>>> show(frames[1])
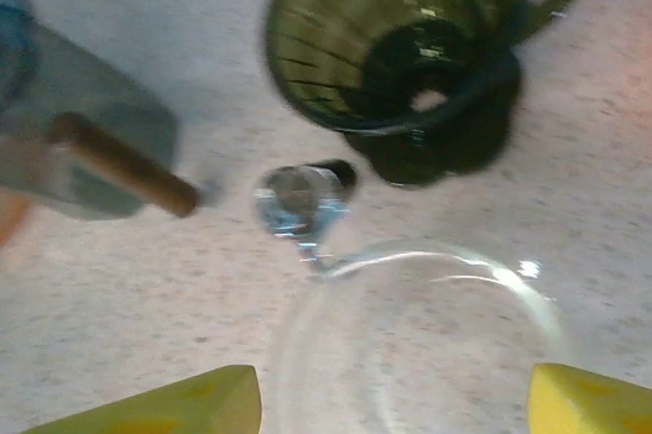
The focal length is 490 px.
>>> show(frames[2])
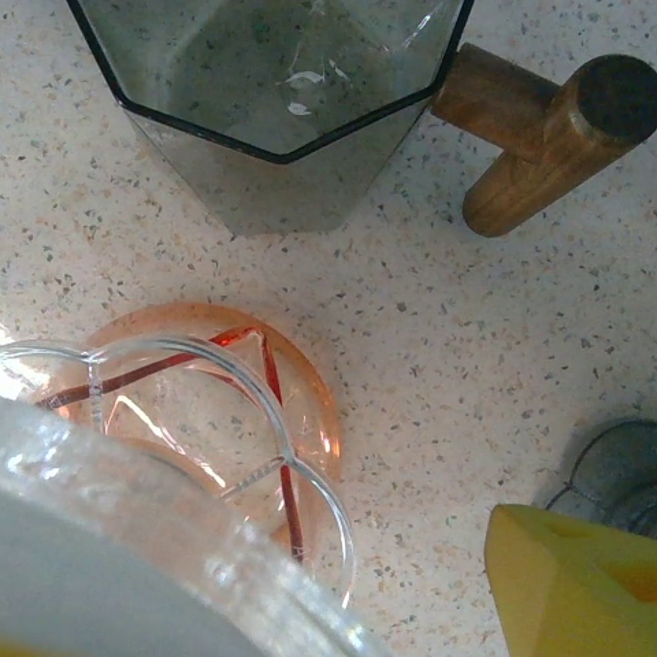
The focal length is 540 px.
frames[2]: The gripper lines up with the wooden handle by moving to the right.
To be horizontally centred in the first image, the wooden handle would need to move right.
